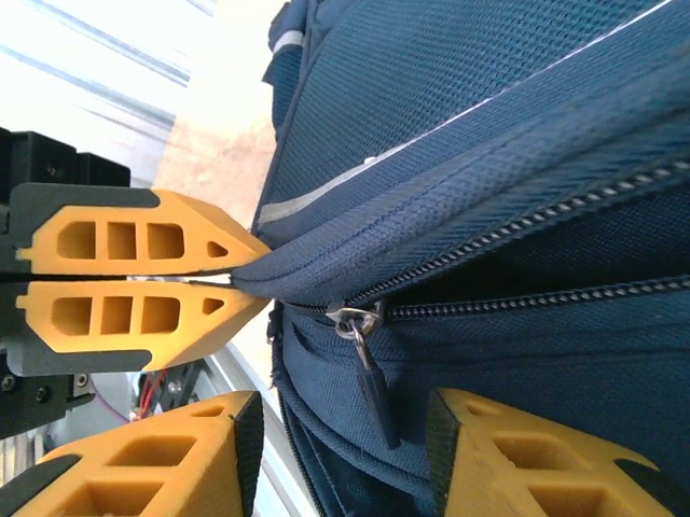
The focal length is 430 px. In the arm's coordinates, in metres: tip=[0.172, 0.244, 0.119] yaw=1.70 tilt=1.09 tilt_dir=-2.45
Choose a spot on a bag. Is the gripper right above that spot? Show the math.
Bag: pixel (478, 185)
Going straight down, the gripper lands at: (389, 410)
Gap right in the picture ~ 0.043 m
Gap up in the picture ~ 0.035 m
Picture right, in the arm's axes = (cos(yaw), sin(yaw)) = (cos(1.70), sin(1.70)) = (-0.129, 0.992)
Picture up, in the arm's axes = (-sin(yaw), cos(yaw)) = (-0.992, -0.129)
Move = gap right * picture right + gap up * picture up = 0.043 * (-0.129, 0.992) + 0.035 * (-0.992, -0.129) = (-0.040, 0.038) m
New position = tip + move = (0.172, 0.244) + (-0.040, 0.038) = (0.132, 0.282) m
Distance to move = sqrt((-0.040)**2 + 0.038**2) = 0.055 m
Lined up (within 0.02 m)? 0.055 >= 0.02, so no
